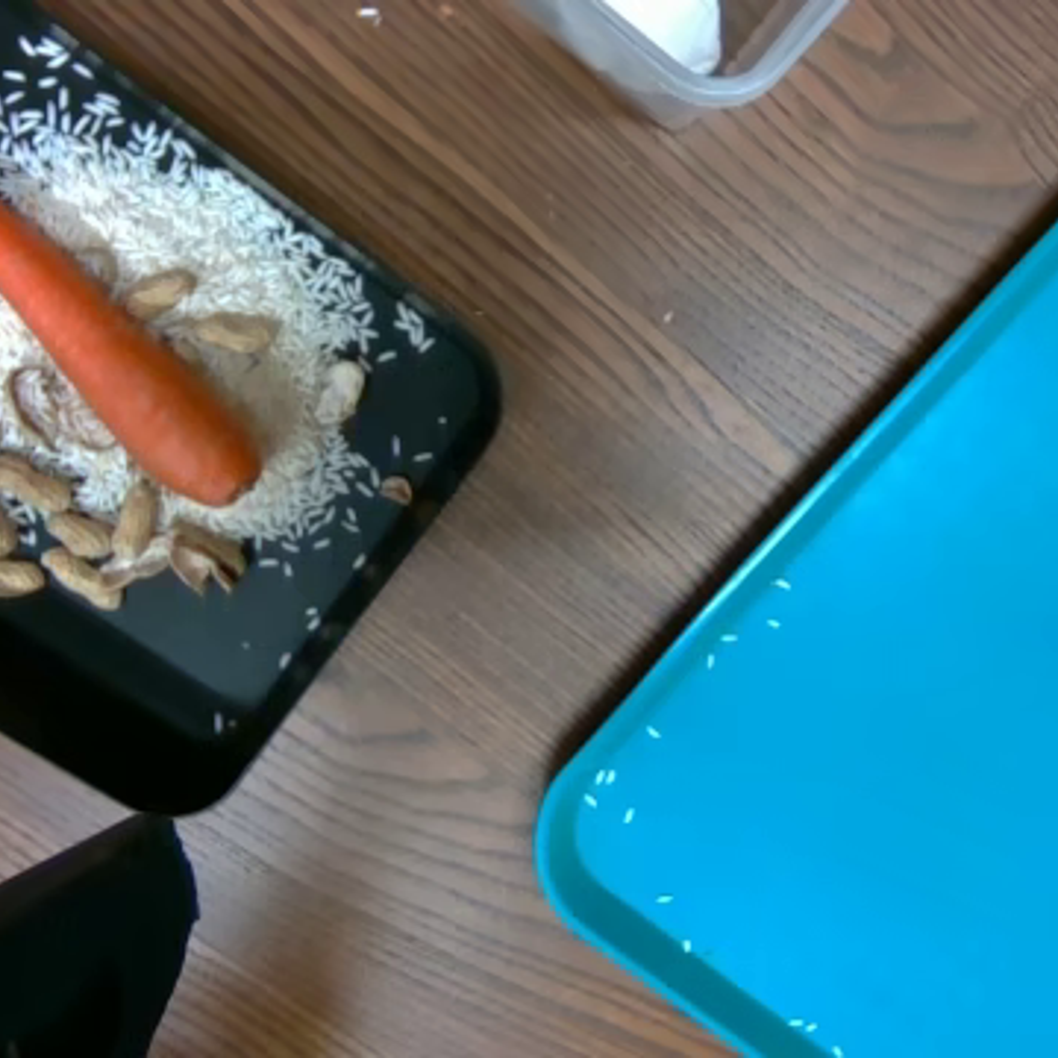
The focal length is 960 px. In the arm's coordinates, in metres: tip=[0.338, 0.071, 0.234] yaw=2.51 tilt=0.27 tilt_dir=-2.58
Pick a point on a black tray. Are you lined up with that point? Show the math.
Black tray: pixel (145, 692)
Spot straight below the gripper: (574, 491)
Gap right in the picture: about -0.148 m
Gap up in the picture: about -0.069 m
Picture right, in the arm's axes = (cos(yaw), sin(yaw)) = (cos(2.51), sin(2.51)) = (-0.807, 0.590)
Picture up, in the arm's axes = (-sin(yaw), cos(yaw)) = (-0.590, -0.807)
Move = gap right * picture right + gap up * picture up = -0.148 * (-0.807, 0.590) + (-0.069) * (-0.590, -0.807) = (0.160, -0.032) m
Goal = tip + move = (0.338, 0.071) + (0.160, -0.032) = (0.498, 0.039) m
Distance to move = sqrt(0.160^2 + (-0.032)^2) = 0.163 m
Lined up (within 0.02 m)? 0.163 >= 0.02, so no
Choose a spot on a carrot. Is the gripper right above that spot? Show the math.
Carrot: pixel (168, 421)
Spot straight below the gripper: (574, 491)
Gap right in the picture: about -0.119 m
Gap up in the picture: about 0.027 m
Picture right, in the arm's axes = (cos(yaw), sin(yaw)) = (cos(2.51), sin(2.51)) = (-0.807, 0.590)
Picture up, in the arm's axes = (-sin(yaw), cos(yaw)) = (-0.590, -0.807)
Move = gap right * picture right + gap up * picture up = -0.119 * (-0.807, 0.590) + 0.027 * (-0.590, -0.807) = (0.080, -0.092) m
Goal = tip + move = (0.338, 0.071) + (0.080, -0.092) = (0.418, -0.021) m
Distance to move = sqrt(0.080^2 + (-0.092)^2) = 0.122 m
Lined up (within 0.02 m)? 0.122 >= 0.02, so no
